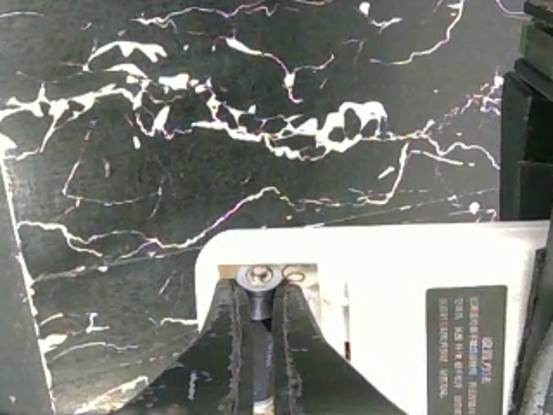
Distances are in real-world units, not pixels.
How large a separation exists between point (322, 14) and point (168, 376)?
0.972 feet

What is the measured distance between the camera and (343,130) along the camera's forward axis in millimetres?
372

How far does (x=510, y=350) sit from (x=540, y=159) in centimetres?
4.3

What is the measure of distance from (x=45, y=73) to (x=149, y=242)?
0.096 m

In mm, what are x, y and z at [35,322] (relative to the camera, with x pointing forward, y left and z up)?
(333, 119, -57)

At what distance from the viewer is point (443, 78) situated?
38.9 centimetres

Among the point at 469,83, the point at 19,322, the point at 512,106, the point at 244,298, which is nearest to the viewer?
the point at 244,298

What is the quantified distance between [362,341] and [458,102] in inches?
10.91

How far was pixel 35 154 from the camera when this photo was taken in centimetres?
32.1

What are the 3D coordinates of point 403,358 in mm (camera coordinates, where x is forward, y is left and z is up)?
(149, -28, -33)

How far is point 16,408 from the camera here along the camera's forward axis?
1.116 ft

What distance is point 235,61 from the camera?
346 mm

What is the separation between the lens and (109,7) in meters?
0.322

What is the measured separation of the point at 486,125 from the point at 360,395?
34.7cm

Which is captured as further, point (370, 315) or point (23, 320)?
point (23, 320)

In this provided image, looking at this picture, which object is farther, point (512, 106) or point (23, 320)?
point (23, 320)

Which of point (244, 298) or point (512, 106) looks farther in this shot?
point (512, 106)

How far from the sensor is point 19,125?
0.317 meters

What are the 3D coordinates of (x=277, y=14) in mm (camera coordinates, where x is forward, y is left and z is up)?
(350, -1, 99)

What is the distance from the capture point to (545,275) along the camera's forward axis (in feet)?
0.436

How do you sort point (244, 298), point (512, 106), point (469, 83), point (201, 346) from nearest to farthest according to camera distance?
point (201, 346) → point (244, 298) → point (512, 106) → point (469, 83)

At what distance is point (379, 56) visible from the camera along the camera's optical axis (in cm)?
37.3

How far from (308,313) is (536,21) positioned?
0.083 meters
